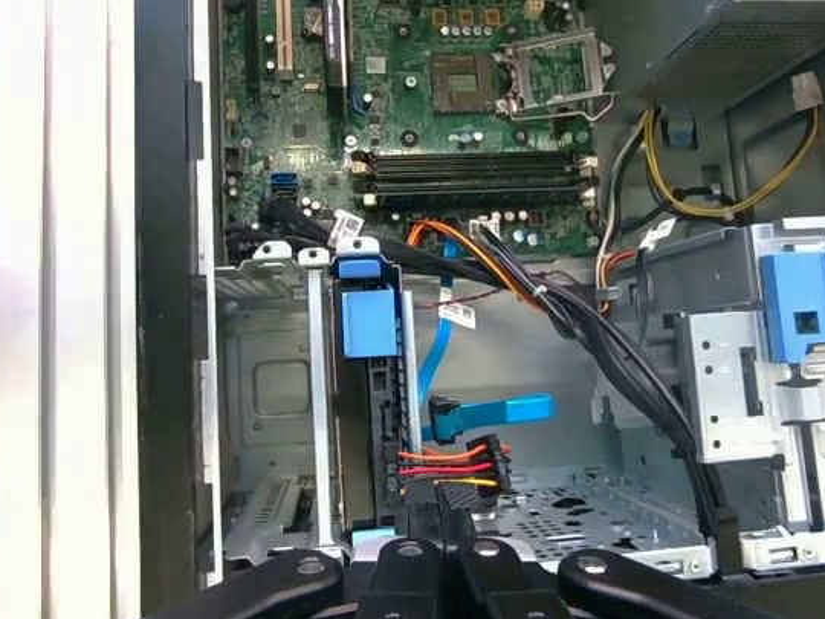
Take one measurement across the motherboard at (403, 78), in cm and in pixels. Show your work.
Actual size ≈ 24.8 cm
Endpoints: (223, 78), (607, 78)
Apparent size = 607 − 223 = 384 px
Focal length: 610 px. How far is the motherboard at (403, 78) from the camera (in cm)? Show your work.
Distance = focal length × actual size ÷ apparent size = 610 × 24.8 ÷ 384 = 39.4 cm
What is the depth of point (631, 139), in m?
0.405
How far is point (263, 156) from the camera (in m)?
0.386
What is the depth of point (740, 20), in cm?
29.4
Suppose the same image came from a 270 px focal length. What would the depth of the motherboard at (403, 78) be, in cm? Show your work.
Distance = focal length × actual size ÷ apparent size = 270 × 24.8 ÷ 384 = 17.4 cm
